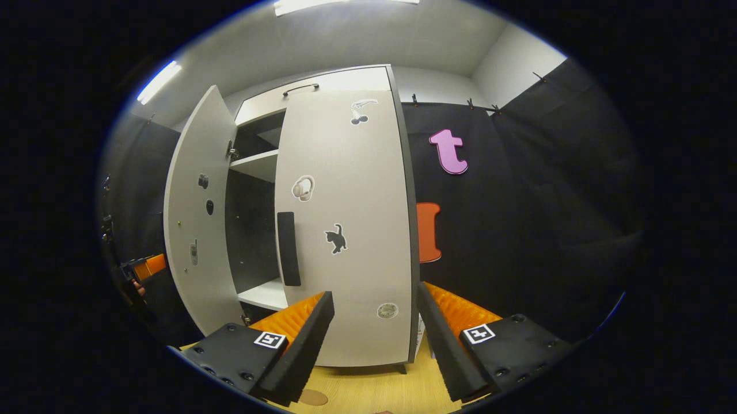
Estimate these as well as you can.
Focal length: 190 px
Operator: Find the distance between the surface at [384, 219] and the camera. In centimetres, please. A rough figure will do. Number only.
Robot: 36
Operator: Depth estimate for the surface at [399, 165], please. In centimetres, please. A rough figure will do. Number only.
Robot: 37
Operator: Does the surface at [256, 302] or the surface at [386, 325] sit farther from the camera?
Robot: surface at [256, 302]
